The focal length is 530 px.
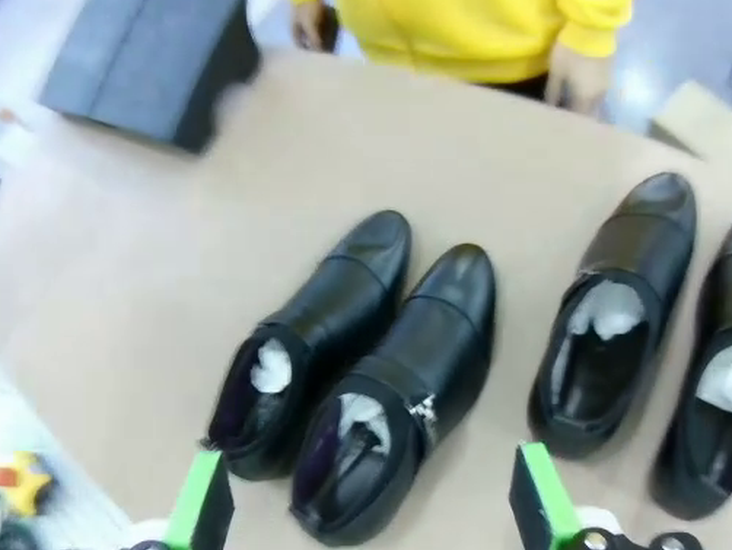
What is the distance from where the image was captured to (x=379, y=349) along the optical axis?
15.54 inches

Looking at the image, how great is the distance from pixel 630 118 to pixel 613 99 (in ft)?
0.295

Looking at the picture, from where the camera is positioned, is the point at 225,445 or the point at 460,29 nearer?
the point at 225,445

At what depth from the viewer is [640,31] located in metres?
1.532

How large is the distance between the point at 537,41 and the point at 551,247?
1.131 feet

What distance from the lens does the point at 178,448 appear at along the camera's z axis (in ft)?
1.622

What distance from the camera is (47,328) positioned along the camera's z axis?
62.8 centimetres

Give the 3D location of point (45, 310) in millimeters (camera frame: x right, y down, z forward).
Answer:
(-444, 42, 644)

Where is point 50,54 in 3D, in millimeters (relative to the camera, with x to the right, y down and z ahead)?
(-2093, -1509, 2899)

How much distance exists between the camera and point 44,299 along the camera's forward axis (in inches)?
25.70

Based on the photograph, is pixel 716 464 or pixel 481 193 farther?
pixel 481 193

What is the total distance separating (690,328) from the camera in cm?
38.7

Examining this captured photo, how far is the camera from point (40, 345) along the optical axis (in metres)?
0.622

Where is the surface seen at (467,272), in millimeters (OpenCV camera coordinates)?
(84, -3, 433)

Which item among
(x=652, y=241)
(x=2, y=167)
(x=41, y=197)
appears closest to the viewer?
(x=652, y=241)

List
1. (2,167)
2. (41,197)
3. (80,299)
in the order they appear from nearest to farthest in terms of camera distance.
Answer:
(80,299) < (41,197) < (2,167)

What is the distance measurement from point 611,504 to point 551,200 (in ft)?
0.898

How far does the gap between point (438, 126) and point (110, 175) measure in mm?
473

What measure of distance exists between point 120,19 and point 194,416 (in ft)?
2.018

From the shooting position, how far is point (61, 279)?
0.654 m

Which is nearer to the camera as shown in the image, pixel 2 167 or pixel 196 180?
pixel 196 180

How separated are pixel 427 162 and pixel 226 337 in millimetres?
272

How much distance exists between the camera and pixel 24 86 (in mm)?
2854
